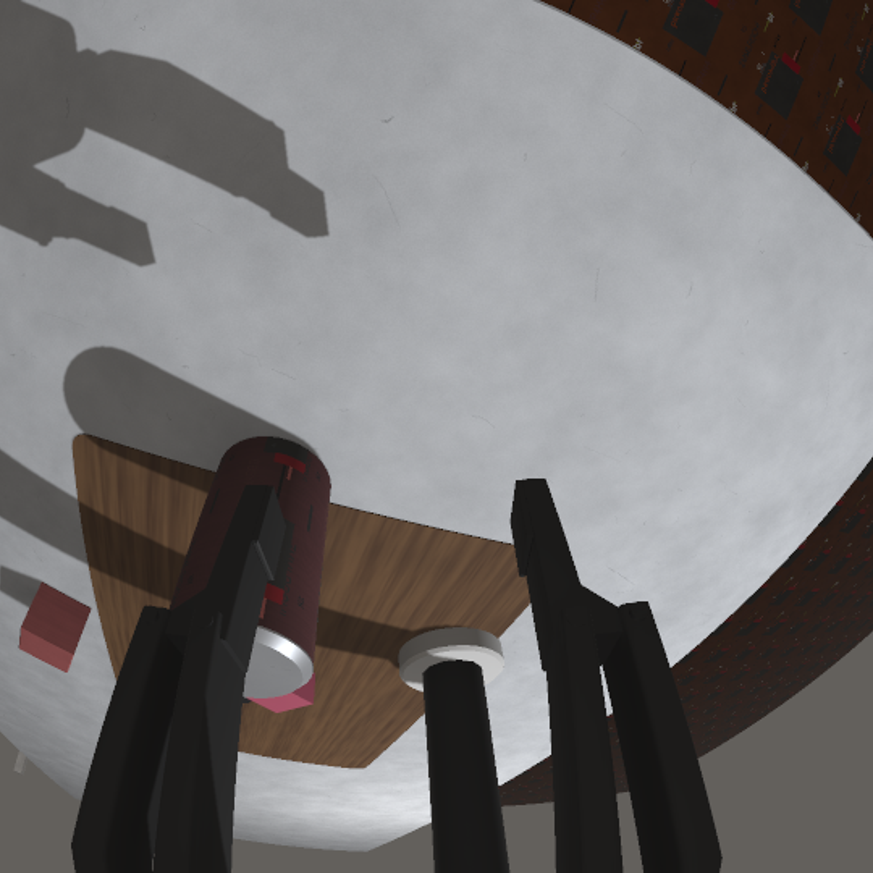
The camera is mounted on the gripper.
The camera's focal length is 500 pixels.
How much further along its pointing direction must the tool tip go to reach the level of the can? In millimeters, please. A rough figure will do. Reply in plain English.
Projected onto the approach axis, the distance from the fingertips to the can comes to 28 mm.
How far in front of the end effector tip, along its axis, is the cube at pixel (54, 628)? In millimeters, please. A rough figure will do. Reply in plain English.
Moving straight along its axis, the tool tip reaches the level of the cube at pixel (54, 628) after 53 mm.
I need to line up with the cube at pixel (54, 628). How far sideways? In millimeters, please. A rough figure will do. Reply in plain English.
The lateral move that lines the hand up with the cube at pixel (54, 628) is 301 mm left.
